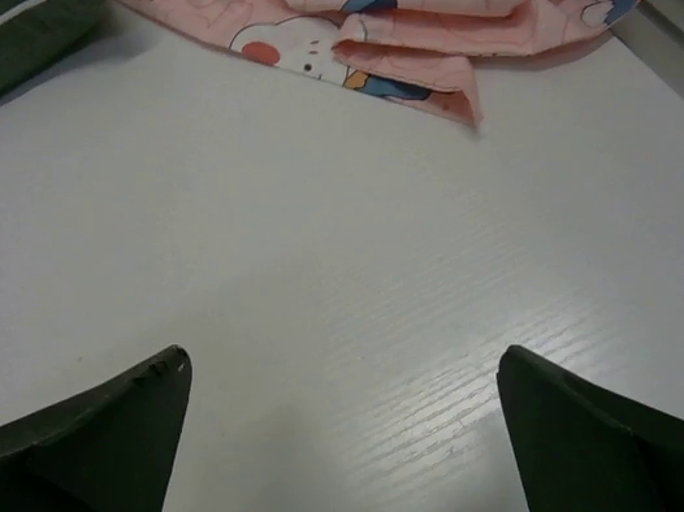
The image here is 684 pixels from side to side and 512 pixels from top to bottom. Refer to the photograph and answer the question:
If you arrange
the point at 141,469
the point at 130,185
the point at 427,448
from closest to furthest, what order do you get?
the point at 141,469, the point at 427,448, the point at 130,185

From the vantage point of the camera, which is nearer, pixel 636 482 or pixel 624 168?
pixel 636 482

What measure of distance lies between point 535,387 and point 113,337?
0.20m

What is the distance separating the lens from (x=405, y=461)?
0.644ft

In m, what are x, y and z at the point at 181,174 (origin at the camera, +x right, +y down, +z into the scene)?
(-0.086, -0.044, 0.271)

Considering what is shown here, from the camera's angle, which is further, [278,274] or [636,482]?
[278,274]

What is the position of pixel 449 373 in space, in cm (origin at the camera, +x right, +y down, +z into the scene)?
(4.6, 5.0, 20.8)

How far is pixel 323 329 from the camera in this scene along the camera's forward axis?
0.728 ft

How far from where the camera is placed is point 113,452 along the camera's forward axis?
0.10 meters

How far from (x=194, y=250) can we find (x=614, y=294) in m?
0.20

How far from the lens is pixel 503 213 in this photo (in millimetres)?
233

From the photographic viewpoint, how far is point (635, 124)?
0.789 feet

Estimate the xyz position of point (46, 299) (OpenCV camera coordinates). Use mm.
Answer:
(-151, 22, 253)

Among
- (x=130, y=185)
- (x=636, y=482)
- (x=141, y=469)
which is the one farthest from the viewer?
(x=130, y=185)

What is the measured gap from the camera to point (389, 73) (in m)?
0.28

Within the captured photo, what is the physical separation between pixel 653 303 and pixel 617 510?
0.513ft

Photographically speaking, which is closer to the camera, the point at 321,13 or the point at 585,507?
the point at 585,507

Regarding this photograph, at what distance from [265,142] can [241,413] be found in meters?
0.14

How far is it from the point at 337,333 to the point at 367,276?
0.03 metres

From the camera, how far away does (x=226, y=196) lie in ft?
0.85

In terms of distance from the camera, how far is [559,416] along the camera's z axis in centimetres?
10.0

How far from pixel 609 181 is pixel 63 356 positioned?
0.902ft

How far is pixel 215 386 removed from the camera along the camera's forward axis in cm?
22.4
